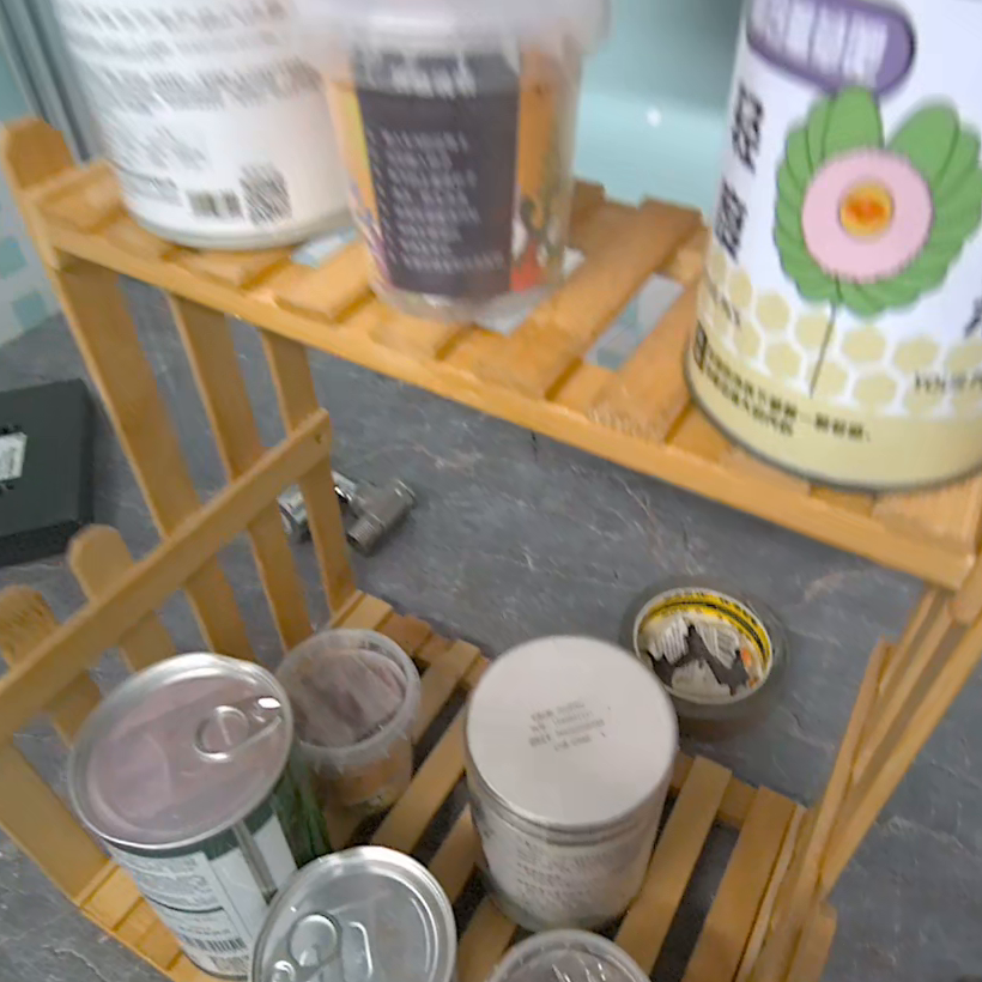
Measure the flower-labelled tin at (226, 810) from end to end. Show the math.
Actual size ≈ 9.2 cm
Edge pixels: (124, 682), (284, 884)
Size in pixels = sqrt((284 - 124)^2 + (884 - 682)^2) = 258 px
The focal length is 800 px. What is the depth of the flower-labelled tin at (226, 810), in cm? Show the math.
Distance = focal length * actual size / size in pixels = 800 * 9.2 / 258 = 28.5 cm
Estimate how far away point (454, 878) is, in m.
0.388
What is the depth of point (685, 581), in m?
0.521
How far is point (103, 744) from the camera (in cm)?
28.5
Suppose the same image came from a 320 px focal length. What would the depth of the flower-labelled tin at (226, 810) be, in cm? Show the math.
Distance = focal length * actual size / size in pixels = 320 * 9.2 / 258 = 11.4 cm
